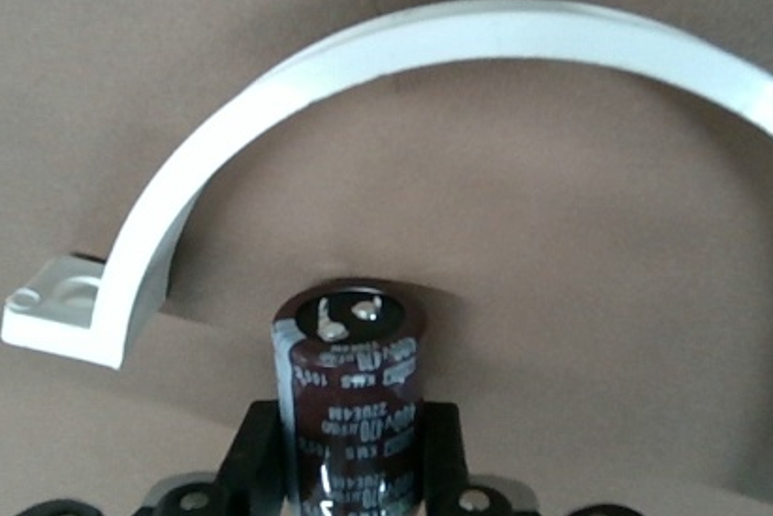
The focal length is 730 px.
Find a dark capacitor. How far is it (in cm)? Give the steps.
Location: (348, 409)
Edges: (281, 413), (420, 413)
Span in pixels = 420 - 281 = 139 px
Actual span ≈ 2.7 cm
Distance = focal length * actual span / span in pixels = 730 * 2.7 / 139 = 14.2 cm
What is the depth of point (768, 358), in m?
0.15
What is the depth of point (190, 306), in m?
0.17
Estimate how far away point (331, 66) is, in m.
0.12
